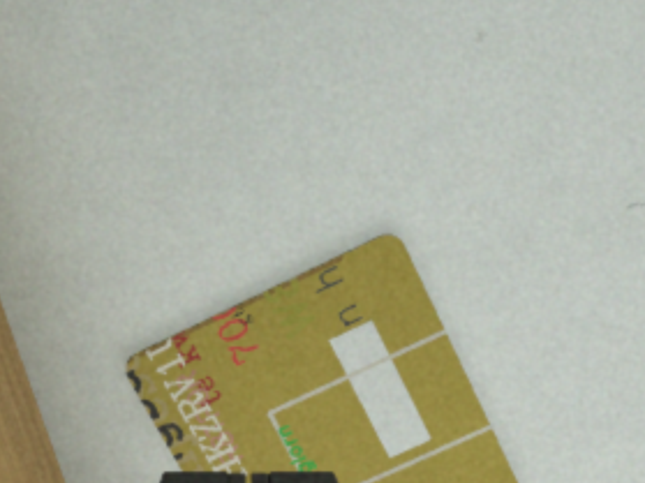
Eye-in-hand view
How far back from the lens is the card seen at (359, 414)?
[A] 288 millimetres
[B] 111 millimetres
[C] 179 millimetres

C

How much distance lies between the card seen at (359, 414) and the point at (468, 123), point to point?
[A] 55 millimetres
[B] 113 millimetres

A

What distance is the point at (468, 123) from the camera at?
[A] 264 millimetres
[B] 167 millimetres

B

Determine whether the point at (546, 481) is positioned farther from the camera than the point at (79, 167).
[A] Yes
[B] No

A

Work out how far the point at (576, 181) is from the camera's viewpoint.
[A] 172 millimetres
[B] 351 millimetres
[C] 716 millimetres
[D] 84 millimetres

A

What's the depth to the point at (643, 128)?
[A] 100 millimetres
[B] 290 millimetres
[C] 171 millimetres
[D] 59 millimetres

C

